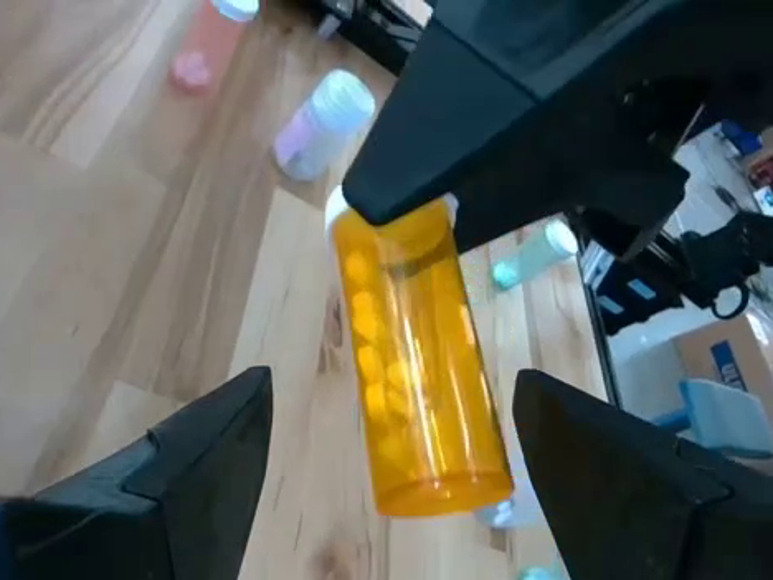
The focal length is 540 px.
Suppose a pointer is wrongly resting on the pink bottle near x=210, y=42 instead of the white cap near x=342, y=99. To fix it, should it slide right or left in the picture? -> right
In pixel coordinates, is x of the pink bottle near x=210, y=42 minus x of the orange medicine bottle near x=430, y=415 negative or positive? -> negative
